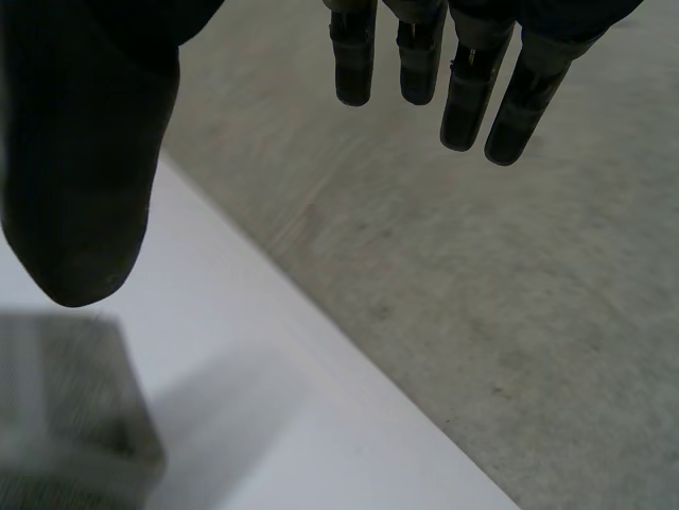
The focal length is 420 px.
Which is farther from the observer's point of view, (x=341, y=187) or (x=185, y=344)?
(x=341, y=187)

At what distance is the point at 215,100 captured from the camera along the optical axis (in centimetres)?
71.7

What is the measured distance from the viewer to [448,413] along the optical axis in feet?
2.116

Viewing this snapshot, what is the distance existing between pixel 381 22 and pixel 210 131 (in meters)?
0.332

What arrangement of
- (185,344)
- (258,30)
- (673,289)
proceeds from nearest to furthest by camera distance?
(185,344) → (673,289) → (258,30)

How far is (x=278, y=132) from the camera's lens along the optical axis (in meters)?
0.686

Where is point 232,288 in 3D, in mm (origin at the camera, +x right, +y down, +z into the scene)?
(-139, 50, 565)

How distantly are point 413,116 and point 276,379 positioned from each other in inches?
16.36

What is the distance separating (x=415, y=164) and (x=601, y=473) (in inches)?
20.23

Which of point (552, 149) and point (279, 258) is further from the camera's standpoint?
point (279, 258)

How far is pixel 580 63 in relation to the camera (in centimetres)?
54.3

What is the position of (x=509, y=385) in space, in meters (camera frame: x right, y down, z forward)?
(0.256, 0.197, 0.613)

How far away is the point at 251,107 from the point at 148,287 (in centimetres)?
37.6

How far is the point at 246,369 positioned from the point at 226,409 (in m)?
0.063

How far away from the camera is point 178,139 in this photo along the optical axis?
74.8 cm

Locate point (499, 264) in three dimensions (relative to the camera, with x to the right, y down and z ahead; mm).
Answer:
(235, 18, 601)

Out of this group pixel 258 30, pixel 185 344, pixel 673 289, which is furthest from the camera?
pixel 258 30

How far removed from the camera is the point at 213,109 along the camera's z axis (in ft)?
2.361

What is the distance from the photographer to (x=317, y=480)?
43.9 cm

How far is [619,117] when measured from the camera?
1.758 ft

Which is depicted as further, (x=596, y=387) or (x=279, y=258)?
(x=279, y=258)

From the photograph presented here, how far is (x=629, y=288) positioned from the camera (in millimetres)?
552

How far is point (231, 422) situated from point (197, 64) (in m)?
0.601
